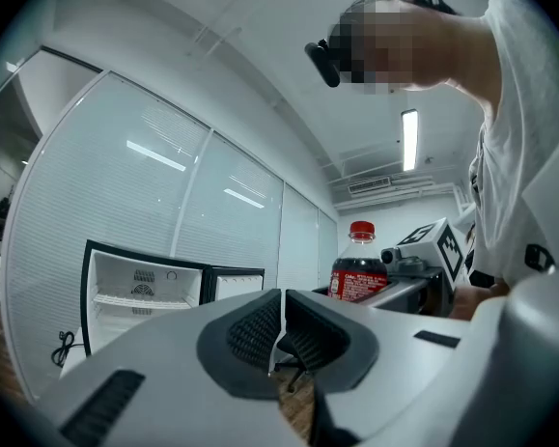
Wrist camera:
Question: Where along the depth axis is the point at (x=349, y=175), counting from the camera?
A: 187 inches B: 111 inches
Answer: B: 111 inches

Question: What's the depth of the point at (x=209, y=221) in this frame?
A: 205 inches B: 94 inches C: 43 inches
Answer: C: 43 inches

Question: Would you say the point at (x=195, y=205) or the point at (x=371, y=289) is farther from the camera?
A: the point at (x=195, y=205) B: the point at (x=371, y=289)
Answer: A: the point at (x=195, y=205)

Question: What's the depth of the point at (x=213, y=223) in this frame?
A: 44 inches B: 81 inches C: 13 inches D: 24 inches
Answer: A: 44 inches

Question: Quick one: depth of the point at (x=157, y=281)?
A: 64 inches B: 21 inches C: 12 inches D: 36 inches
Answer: B: 21 inches

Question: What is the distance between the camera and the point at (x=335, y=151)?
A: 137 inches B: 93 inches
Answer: B: 93 inches

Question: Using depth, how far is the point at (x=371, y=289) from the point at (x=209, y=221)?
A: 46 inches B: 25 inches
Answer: A: 46 inches

